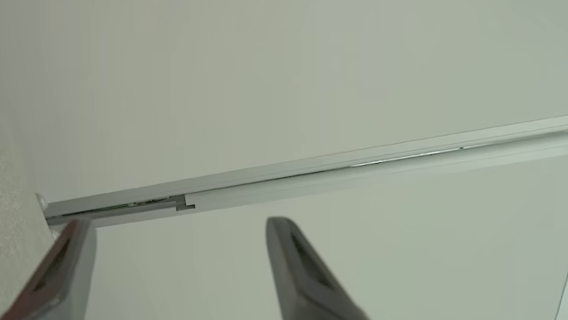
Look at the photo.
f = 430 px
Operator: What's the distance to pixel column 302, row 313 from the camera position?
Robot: 80 mm.
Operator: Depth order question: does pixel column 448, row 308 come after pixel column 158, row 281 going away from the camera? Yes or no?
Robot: Yes.
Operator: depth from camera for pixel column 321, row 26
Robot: 696 mm.
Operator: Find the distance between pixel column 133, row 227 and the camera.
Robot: 744 mm.
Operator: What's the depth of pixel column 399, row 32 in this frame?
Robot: 732 mm.
